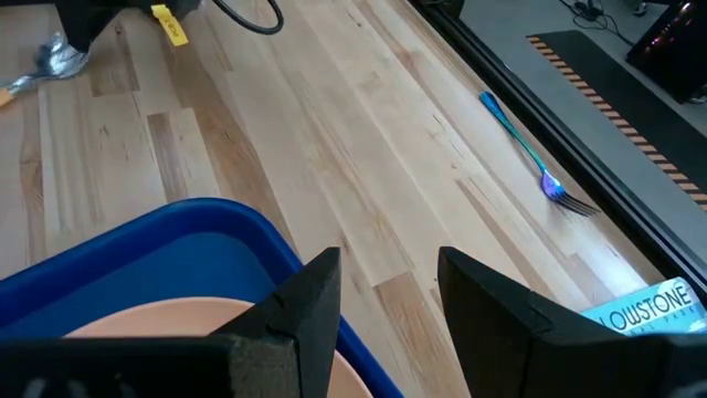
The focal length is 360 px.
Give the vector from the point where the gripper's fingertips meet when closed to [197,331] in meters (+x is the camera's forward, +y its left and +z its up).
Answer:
(0.129, 0.119, -0.068)

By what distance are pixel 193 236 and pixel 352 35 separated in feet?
1.162

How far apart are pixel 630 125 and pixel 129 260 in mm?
2611

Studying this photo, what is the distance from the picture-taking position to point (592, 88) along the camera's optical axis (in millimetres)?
2281

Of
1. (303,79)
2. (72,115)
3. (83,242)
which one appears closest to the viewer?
(83,242)

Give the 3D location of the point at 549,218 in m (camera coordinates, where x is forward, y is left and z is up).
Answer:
(0.367, -0.196, -0.018)

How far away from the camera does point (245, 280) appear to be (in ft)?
0.926

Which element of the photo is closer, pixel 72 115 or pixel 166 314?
pixel 166 314

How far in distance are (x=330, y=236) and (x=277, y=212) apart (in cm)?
5.2

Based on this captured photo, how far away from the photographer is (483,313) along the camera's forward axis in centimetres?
7.6

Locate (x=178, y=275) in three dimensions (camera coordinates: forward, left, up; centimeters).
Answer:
(27.5, 14.0, -5.8)

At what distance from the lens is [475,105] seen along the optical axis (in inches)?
17.87

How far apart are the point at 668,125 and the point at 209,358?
114.51 inches

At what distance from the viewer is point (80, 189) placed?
30.4 centimetres

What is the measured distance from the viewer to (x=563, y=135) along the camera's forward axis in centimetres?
42.6

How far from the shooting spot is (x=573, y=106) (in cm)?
213.5

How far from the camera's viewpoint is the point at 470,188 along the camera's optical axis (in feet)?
1.225

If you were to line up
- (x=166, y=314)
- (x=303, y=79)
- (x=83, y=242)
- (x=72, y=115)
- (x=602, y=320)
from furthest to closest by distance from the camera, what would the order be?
(x=303, y=79) → (x=72, y=115) → (x=602, y=320) → (x=83, y=242) → (x=166, y=314)

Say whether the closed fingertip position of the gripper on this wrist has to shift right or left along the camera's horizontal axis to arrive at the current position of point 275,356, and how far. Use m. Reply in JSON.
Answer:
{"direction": "left", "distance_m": 0.022}

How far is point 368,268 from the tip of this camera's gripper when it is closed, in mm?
199

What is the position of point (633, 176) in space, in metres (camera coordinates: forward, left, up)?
(1.857, -1.435, 0.128)

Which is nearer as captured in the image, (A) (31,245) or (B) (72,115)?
(A) (31,245)

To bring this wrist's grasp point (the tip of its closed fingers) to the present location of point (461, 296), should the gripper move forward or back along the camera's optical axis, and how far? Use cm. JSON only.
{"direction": "back", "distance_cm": 2.2}

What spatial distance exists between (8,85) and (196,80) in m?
0.173

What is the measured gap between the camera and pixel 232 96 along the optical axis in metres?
0.395

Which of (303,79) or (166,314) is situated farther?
(303,79)

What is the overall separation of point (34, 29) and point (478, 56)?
21.47 inches
